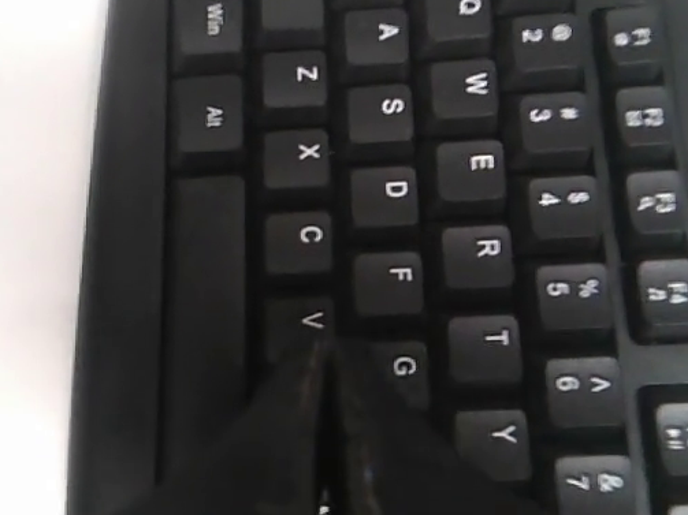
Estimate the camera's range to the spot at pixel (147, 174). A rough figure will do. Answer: About 151 mm
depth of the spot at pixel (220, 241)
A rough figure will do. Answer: About 145 mm
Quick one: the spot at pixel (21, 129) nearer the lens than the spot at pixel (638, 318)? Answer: No
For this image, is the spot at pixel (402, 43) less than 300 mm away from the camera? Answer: Yes
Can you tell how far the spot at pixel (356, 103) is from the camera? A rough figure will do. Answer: About 150 mm
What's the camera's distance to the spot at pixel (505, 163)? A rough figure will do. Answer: About 150 mm
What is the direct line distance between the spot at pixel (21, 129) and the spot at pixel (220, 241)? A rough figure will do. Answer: About 65 mm
